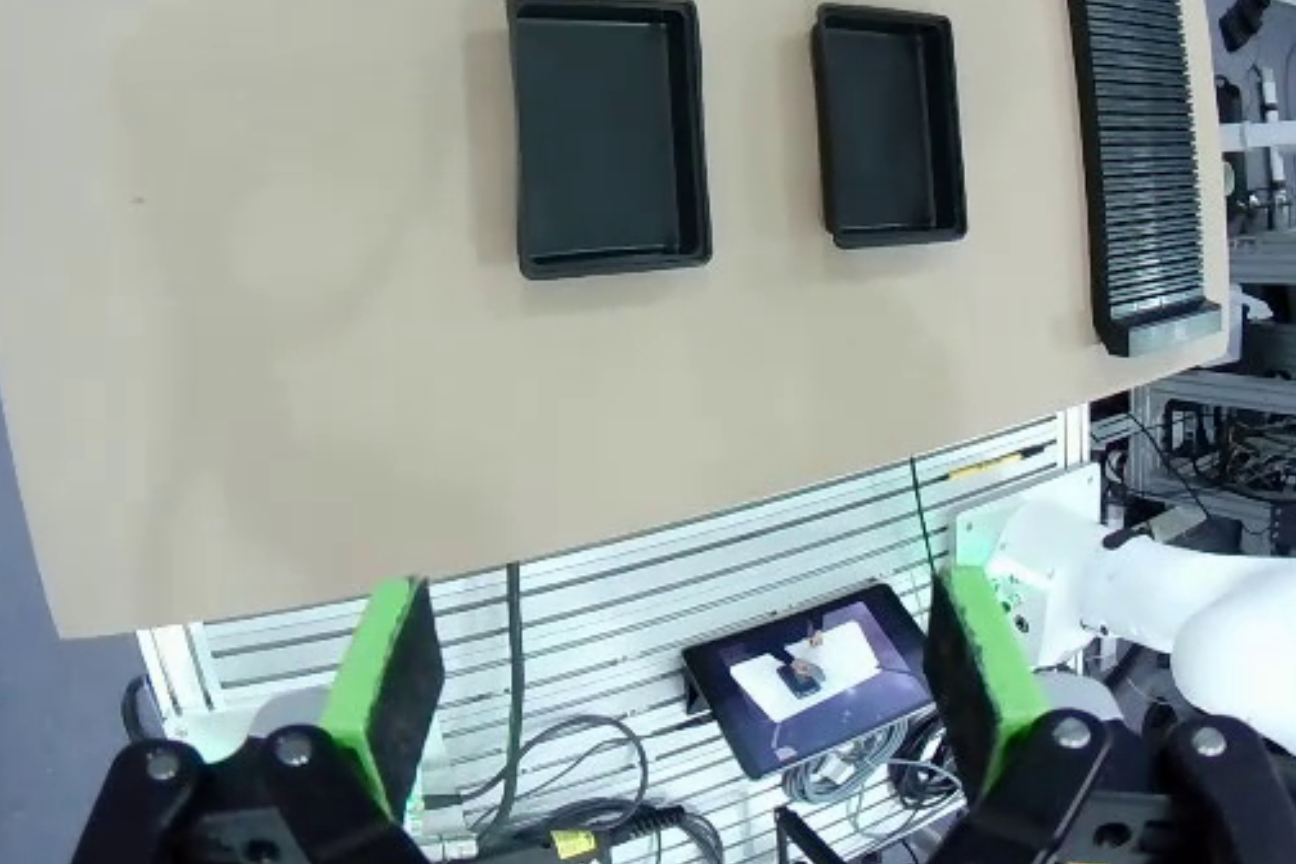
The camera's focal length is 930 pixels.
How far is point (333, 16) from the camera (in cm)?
54.8
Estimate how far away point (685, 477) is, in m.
0.68
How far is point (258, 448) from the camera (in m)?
0.55
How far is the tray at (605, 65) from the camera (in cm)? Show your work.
True size ~ 12.8 cm
Edges: (518, 135), (700, 127)
Size in the image = sqrt((700 - 518)**2 + (135 - 127)**2) = 182 px
Distance from the camera = focal length * true size / size in the image = 930 * 12.8 / 182 = 65.4 cm
